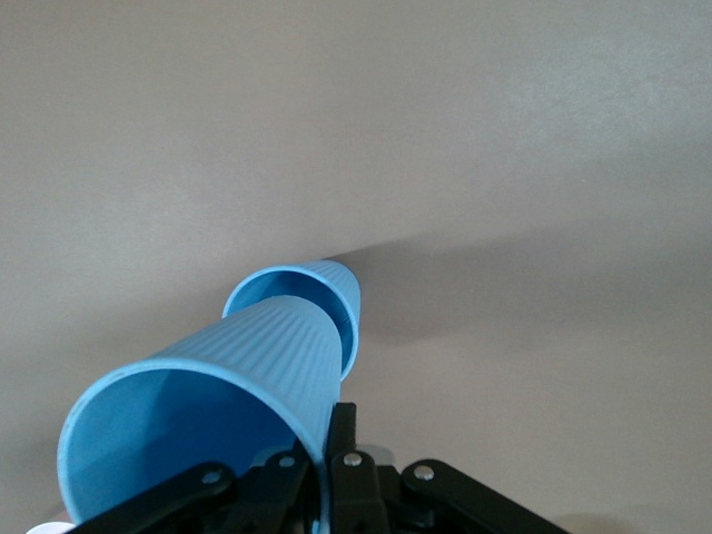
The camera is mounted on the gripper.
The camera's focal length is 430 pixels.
So is the held cup at (213,406) further from the camera than 10 centimetres, would you say? Return a boolean.
true
Need depth of the spot at (385,259) from the camera.
34.5 centimetres
Give me the range from the camera to the spot at (68,485).
12.4 centimetres
